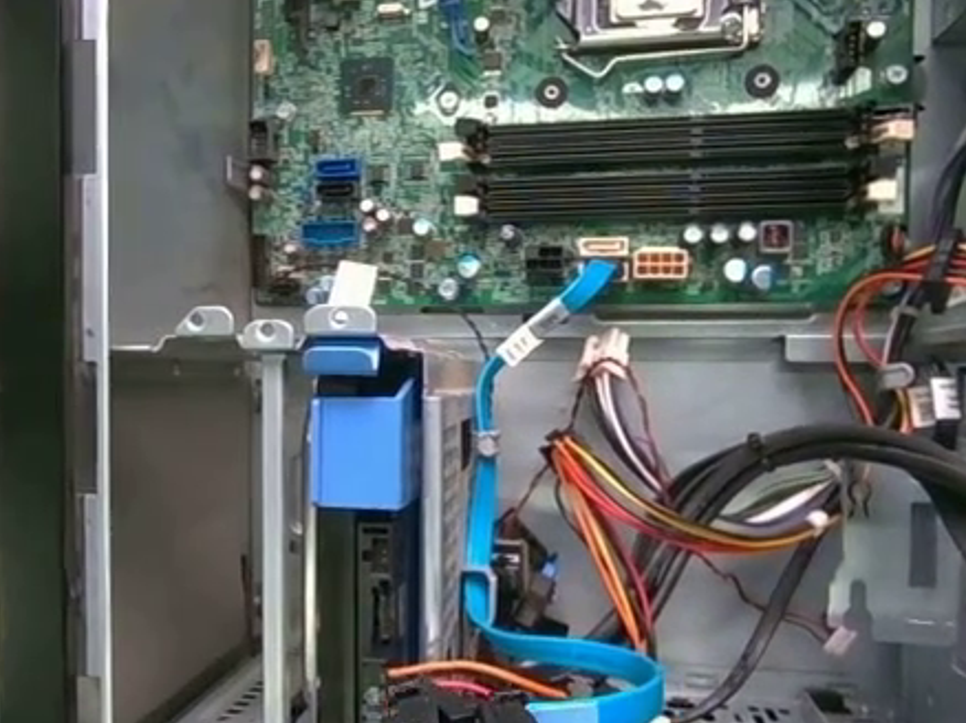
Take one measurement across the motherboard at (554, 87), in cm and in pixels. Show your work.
Physical size ≈ 24.8 cm
Endpoints: (256, 87), (914, 87)
Apparent size = 914 − 256 = 658 px
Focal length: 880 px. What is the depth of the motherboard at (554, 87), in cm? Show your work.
Depth = focal length × physical size ÷ apparent size = 880 × 24.8 ÷ 658 = 33.2 cm
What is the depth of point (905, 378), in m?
0.280
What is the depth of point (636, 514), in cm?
28.0
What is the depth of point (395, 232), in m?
0.349
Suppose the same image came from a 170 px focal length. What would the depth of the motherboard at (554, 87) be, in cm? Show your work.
Depth = focal length × physical size ÷ apparent size = 170 × 24.8 ÷ 658 = 6.4 cm
